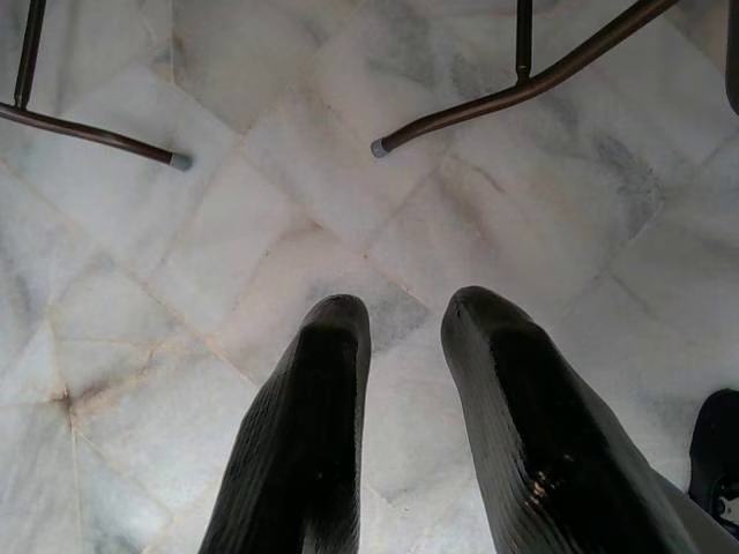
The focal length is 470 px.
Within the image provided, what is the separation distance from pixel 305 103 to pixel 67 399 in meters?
0.617

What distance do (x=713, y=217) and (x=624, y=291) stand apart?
158mm

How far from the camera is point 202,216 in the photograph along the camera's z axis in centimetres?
76.1

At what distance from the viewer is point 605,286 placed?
650 mm

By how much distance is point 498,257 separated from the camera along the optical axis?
677mm

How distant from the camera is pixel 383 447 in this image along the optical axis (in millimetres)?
662

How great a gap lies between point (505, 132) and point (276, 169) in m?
0.358

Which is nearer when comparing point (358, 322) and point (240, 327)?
point (358, 322)

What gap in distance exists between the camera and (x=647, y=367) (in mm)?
628

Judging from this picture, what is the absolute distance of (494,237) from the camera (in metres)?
0.682

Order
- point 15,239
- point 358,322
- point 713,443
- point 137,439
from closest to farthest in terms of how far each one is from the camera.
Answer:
point 358,322, point 713,443, point 137,439, point 15,239

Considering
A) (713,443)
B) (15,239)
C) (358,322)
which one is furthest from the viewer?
(15,239)

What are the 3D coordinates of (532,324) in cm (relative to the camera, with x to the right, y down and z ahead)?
(2.6, 0.8, 7.7)

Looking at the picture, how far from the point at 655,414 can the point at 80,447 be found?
85.3cm

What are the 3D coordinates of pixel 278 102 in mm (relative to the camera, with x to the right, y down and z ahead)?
(-157, -288, 776)

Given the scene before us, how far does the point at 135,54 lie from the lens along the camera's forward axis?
848 millimetres

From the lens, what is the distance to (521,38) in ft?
1.845

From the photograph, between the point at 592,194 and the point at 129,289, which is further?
the point at 129,289

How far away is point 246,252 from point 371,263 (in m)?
0.200

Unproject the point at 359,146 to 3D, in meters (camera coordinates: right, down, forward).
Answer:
(-0.022, -0.203, 0.733)

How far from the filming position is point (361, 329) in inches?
3.46

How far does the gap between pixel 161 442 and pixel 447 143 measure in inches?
24.95

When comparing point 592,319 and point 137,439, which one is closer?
point 592,319
